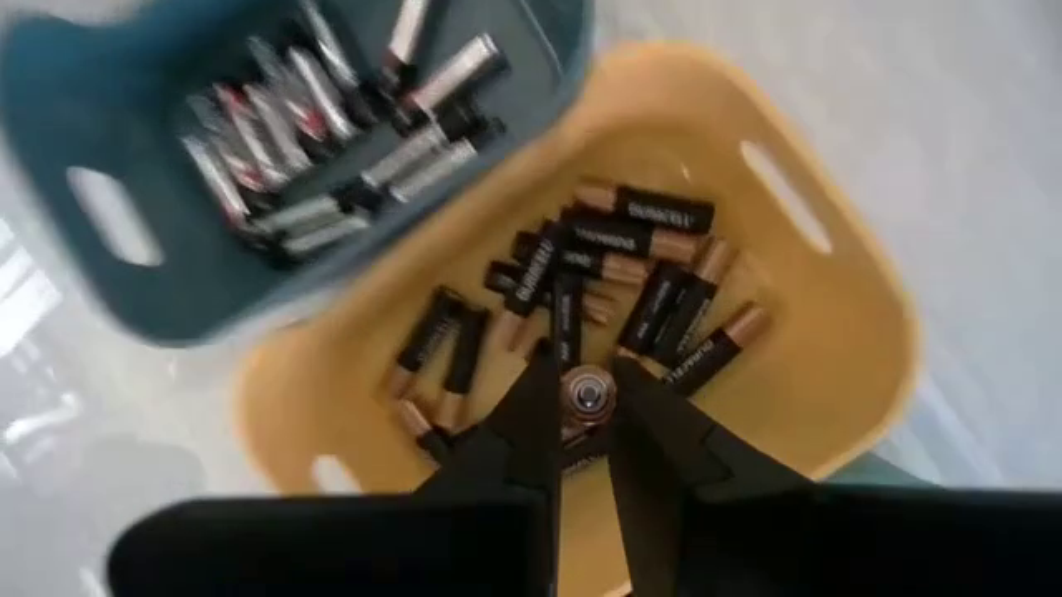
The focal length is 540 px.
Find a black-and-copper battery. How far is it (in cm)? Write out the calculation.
Pixel: (676, 213)
Edge pixels: (574, 192), (713, 219)
Size in pixels = √((713 − 574)² + (219 − 192)²) = 142 px
Actual size ≈ 4.3 cm
Depth = focal length × actual size ÷ size in pixels = 540 × 4.3 ÷ 142 = 16.4 cm
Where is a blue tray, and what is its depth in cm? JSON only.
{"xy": [97, 82], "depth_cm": 16.9}
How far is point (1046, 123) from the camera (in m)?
0.154
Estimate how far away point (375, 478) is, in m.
0.173
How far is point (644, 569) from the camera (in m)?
0.076
